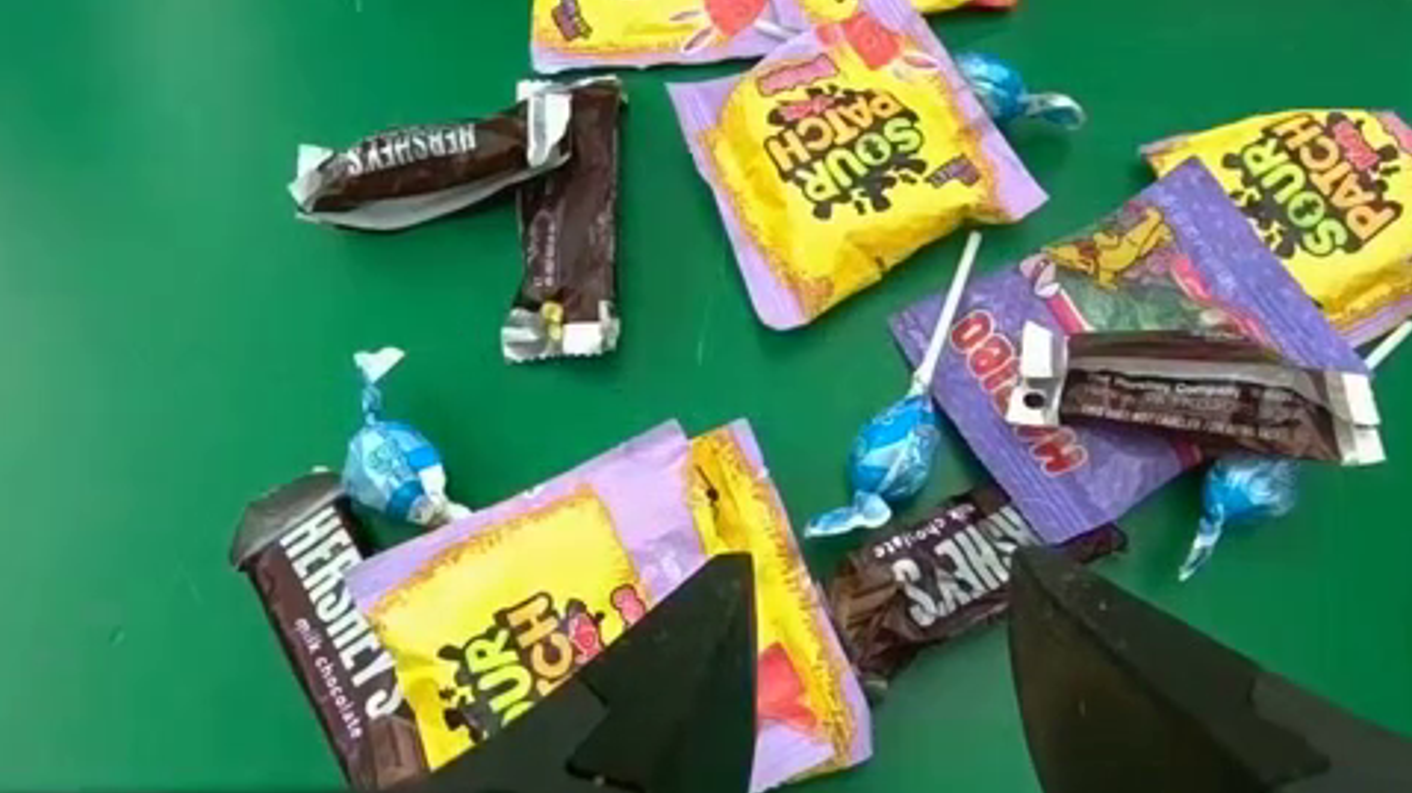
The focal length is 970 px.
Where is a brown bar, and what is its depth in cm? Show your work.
Position in the image: (941, 582)
Opposite edges: (843, 638), (1023, 519)
Size in pixels = √((1023 - 843)² + (638 - 519)²) = 216 px
Actual size ≈ 4.8 cm
Distance = focal length × actual size / size in pixels = 970 × 4.8 / 216 = 21.6 cm
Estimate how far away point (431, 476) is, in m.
0.220
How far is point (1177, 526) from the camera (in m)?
0.226
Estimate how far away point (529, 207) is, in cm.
25.0
